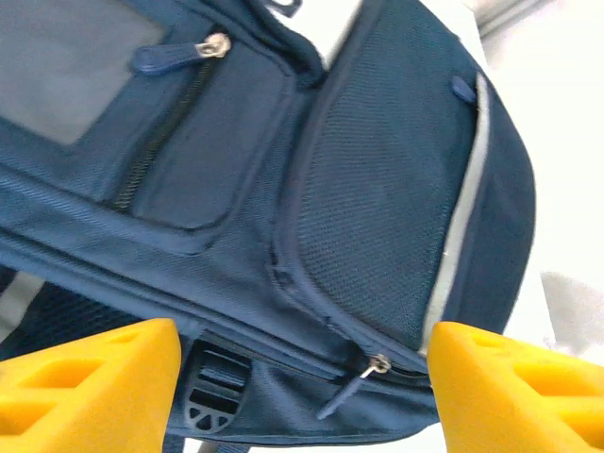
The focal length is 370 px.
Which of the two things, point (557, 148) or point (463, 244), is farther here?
point (557, 148)

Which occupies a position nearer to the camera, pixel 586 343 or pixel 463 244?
pixel 463 244

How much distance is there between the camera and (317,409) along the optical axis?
20.6 cm

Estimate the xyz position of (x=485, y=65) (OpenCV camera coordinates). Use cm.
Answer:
(33.9, -29.2, 67.0)

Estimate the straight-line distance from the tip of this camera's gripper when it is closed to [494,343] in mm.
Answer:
44

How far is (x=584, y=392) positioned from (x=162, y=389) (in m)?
0.085

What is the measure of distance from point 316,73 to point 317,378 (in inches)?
6.43

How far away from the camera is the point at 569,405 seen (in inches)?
2.28

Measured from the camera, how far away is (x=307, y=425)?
205mm

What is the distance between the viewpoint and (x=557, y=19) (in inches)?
24.84

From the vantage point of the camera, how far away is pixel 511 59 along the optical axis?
0.686 m

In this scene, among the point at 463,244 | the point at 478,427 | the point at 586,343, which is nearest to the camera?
the point at 478,427

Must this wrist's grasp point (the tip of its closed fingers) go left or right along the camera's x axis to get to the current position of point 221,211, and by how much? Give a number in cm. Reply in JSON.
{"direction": "left", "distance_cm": 3.5}

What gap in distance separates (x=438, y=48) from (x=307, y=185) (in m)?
0.182

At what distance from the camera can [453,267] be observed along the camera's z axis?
0.692ft

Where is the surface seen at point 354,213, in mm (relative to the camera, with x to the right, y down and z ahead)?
(27, -5, 183)

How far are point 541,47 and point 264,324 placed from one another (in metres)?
0.746

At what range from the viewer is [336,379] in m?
0.186

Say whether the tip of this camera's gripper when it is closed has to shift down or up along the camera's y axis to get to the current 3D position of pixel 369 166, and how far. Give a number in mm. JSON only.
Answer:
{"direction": "up", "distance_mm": 61}

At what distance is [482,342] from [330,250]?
94 mm

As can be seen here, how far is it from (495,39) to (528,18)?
59mm

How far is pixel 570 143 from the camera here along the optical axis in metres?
0.604

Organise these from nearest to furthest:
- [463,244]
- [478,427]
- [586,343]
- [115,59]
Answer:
[478,427] < [115,59] < [463,244] < [586,343]

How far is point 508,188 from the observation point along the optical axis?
26.6 centimetres

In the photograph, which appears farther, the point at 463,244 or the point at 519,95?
the point at 519,95

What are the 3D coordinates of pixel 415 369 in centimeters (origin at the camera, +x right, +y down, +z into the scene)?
(5.8, 7.2, 18.4)

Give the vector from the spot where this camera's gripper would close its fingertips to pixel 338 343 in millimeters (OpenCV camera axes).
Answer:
(17, 28, 85)
